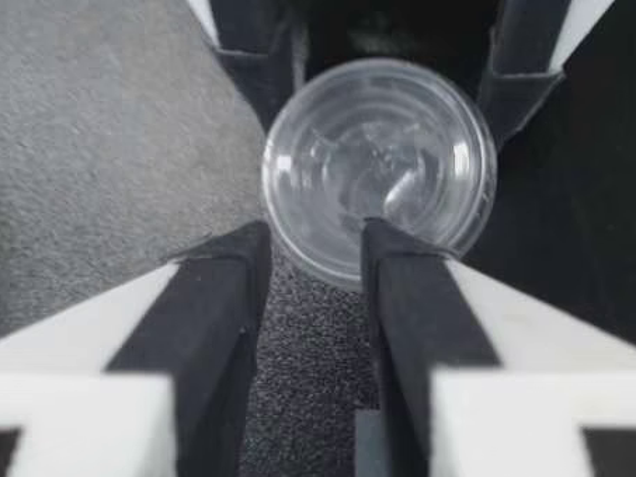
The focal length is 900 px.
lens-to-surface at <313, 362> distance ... 20.3 cm
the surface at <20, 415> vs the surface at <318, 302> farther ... the surface at <318, 302>
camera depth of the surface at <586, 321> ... 19.0 cm
